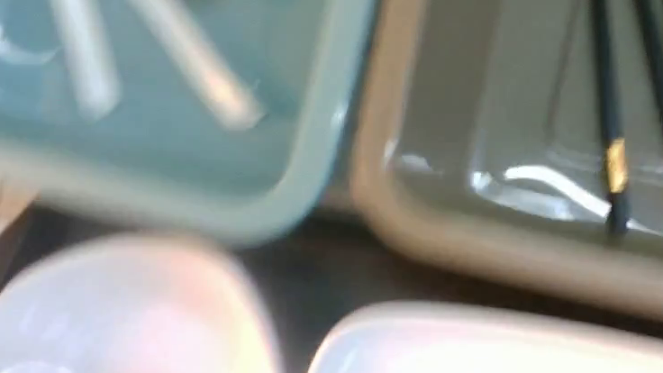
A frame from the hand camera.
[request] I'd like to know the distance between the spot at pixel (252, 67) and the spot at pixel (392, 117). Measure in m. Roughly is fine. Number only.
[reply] 0.13
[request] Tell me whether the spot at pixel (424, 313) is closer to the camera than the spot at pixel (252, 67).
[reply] Yep
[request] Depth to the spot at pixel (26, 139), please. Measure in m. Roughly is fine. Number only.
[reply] 0.35
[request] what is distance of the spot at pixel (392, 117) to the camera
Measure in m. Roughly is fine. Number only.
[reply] 0.28
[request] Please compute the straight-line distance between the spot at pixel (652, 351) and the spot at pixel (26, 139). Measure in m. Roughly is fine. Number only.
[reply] 0.27
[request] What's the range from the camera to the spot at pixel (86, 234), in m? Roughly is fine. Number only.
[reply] 0.39
